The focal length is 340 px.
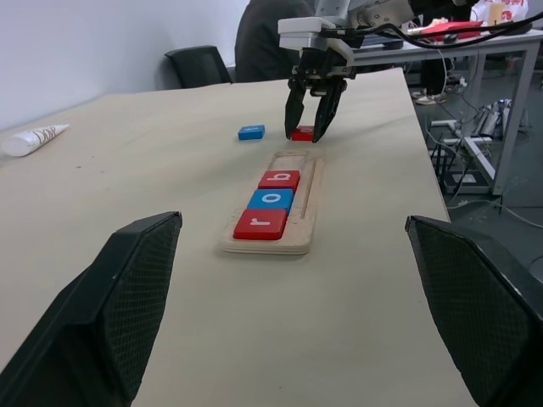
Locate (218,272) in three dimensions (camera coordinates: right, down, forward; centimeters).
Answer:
(-3.2, 4.2, 20.7)

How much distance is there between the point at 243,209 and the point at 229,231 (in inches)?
1.05

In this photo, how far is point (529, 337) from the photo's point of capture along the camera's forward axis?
0.183 feet

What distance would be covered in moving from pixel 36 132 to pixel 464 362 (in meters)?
0.618

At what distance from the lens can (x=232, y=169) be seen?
13.65 inches

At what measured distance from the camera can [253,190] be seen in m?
0.298

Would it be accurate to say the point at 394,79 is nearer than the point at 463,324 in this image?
No

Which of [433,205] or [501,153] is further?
[501,153]

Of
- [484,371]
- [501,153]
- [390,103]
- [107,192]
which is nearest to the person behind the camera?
[484,371]

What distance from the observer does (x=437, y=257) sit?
0.279ft

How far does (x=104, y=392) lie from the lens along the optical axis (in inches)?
2.44

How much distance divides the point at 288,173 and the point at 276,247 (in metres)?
0.102

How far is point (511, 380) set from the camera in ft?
0.197

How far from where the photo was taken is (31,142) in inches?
19.25

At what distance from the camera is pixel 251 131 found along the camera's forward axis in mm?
415

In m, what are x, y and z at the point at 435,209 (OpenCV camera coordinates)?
(0.117, 0.004, 0.236)

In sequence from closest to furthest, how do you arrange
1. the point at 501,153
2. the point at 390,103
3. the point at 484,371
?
the point at 484,371 < the point at 390,103 < the point at 501,153

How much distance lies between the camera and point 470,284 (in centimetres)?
7.1

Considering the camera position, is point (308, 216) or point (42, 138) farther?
point (42, 138)

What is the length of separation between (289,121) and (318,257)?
0.752ft

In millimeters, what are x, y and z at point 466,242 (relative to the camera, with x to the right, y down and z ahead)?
(43, 8, 73)

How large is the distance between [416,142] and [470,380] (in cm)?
31.4

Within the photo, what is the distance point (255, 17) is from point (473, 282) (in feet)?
3.246
